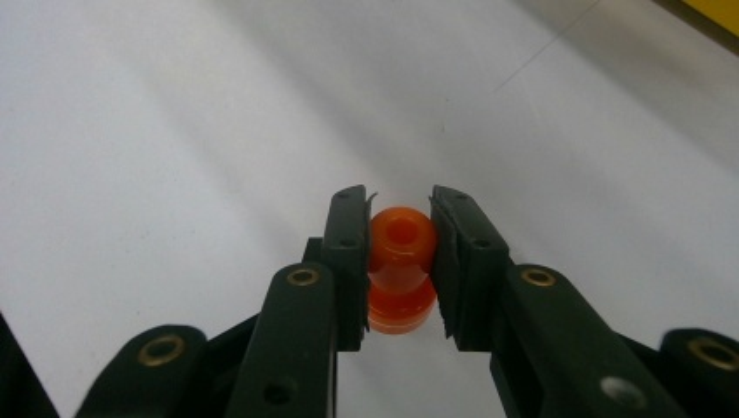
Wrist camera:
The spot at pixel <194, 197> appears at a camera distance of 6.2 inches.
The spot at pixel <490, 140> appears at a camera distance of 6.2 inches.
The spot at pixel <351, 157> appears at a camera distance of 6.2 inches.
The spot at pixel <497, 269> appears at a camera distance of 2.9 inches.
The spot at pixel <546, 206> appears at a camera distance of 5.9 inches.
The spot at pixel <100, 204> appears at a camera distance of 6.2 inches.
